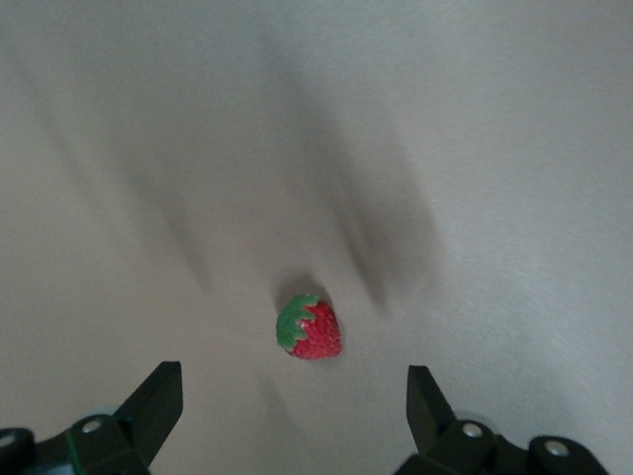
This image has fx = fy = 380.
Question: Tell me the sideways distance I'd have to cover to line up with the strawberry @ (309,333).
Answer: 0.5 cm to the right

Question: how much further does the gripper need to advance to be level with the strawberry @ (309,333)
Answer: about 1.9 cm

